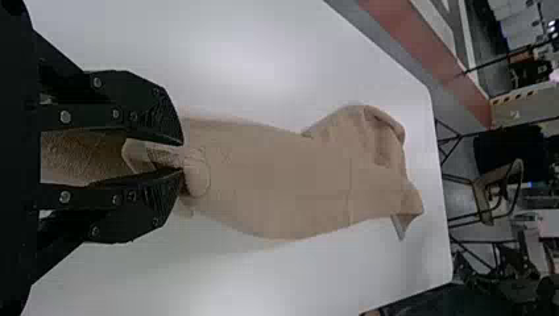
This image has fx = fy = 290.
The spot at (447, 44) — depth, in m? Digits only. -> 4.470
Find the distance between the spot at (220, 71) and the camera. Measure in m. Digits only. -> 0.382
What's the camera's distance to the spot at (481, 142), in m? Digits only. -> 4.377
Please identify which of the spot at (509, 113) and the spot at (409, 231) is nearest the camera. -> spot at (409, 231)
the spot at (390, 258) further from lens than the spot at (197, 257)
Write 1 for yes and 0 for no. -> 1
